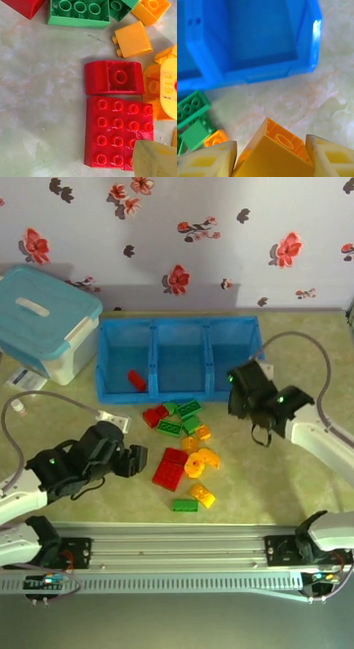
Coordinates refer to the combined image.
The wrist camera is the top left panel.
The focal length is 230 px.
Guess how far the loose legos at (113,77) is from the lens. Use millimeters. About 220 millimeters.
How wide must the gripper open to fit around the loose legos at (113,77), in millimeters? Around 33 millimeters, I'd say.
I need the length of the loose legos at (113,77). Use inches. 2.3 inches end to end.
